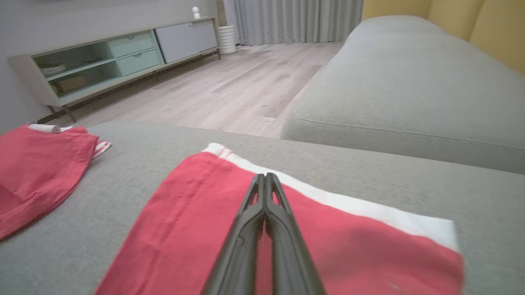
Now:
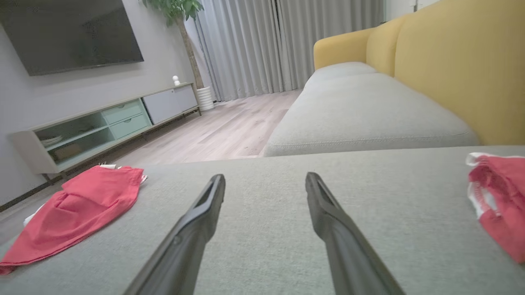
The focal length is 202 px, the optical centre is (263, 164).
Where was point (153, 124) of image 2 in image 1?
[166, 63]
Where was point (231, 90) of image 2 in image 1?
[257, 32]
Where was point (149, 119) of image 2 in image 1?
[161, 56]
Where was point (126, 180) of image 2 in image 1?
[68, 153]
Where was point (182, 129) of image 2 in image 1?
[197, 73]
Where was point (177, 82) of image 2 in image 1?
[197, 16]
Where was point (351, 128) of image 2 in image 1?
[425, 113]
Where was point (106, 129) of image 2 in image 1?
[113, 63]
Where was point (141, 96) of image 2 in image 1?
[154, 28]
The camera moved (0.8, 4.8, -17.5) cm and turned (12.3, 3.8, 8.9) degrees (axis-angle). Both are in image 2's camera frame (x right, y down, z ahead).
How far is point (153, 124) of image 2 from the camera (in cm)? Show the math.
Same point in image 1: (166, 63)
Lens distortion: small
Corrected for the turn = (166, 63) rotated by (-12.3, -3.8, -8.9) degrees = (146, 126)
Parallax in x = 146 - 153 = -7 px, too small to triangulate
Estimated depth ≈ 226.7 cm
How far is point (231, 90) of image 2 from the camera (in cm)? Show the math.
Same point in image 1: (257, 32)
Lens distortion: small
Corrected for the turn = (257, 32) rotated by (-12.3, -3.8, -8.9) degrees = (230, 89)
Parallax in x = 230 - 231 = -1 px, too small to triangulate
Estimated depth ≈ 381.4 cm
